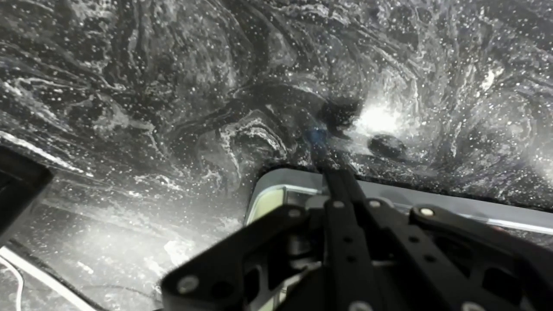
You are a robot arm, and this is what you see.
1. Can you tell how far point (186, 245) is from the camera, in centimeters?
Around 33.7cm
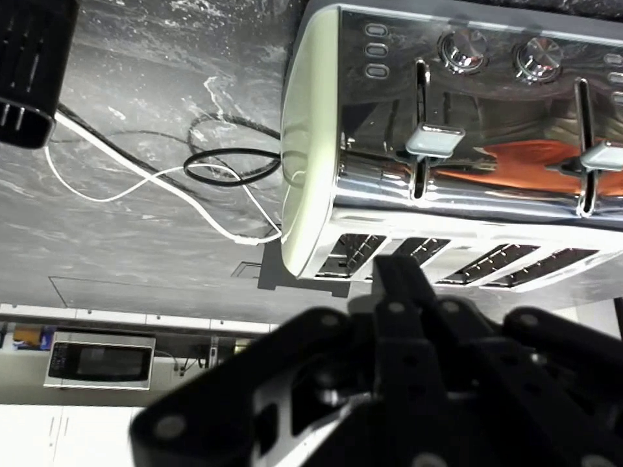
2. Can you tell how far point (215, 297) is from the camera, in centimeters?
Around 134.6cm
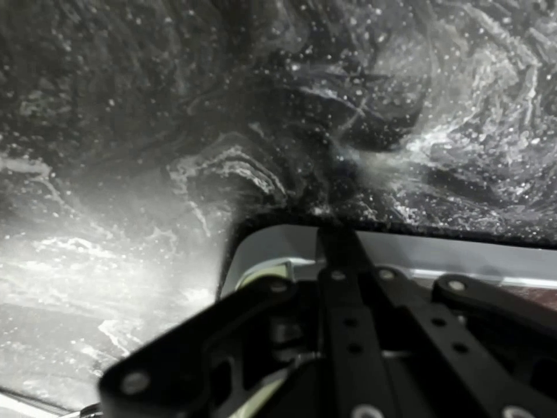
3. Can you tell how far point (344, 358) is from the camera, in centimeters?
Around 8.6cm
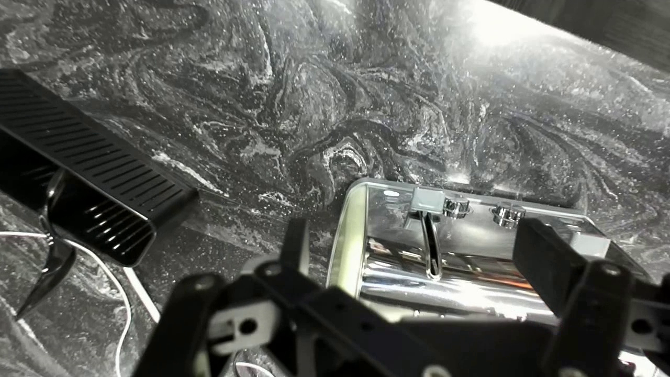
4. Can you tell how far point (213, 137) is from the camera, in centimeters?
Around 44.3cm
